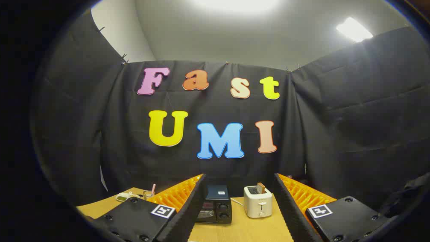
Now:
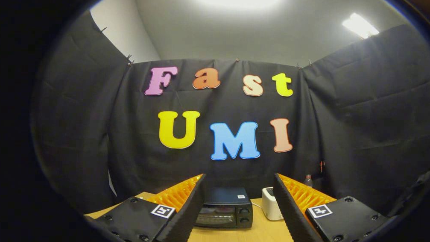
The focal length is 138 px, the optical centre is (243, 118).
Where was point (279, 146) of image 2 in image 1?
[263, 147]
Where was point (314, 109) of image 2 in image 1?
[300, 112]
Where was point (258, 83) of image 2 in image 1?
[246, 85]
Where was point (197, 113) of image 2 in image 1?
[185, 113]
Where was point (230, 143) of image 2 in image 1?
[216, 142]
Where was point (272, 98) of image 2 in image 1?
[258, 101]
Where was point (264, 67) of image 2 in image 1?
[253, 70]
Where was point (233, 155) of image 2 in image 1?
[218, 155]
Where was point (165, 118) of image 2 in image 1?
[155, 117]
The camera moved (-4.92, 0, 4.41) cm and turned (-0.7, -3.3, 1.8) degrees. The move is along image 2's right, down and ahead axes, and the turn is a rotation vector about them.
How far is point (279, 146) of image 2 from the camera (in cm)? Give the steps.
In image 1: (263, 147)
Lens distortion: too large to triangulate
Estimated depth ≈ 103.3 cm
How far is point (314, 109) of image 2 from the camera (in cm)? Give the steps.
In image 1: (300, 112)
Lens distortion: too large to triangulate
Estimated depth ≈ 109.6 cm
